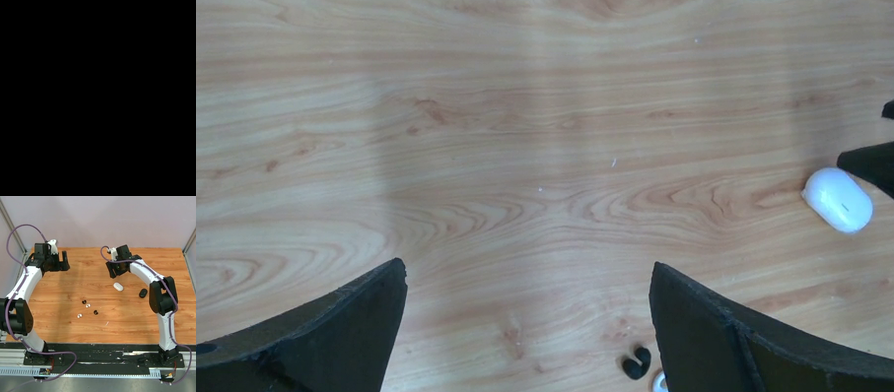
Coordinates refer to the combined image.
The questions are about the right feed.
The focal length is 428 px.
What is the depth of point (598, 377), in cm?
34.6
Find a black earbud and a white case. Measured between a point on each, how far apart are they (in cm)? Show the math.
Black earbud: pixel (637, 361), depth ≈ 35.2 cm
White case: pixel (838, 199), depth ≈ 36.4 cm
Gap in the image plane ≈ 22.3 cm
Depth gap = 36.4 - 35.2 = 1.2 cm
Distance = sqrt(gap in the image plane^2 + depth gap^2) = sqrt(22.3^2 + 1.2^2) = 22.3 cm
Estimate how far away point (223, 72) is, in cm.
27.6
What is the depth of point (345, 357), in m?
0.101
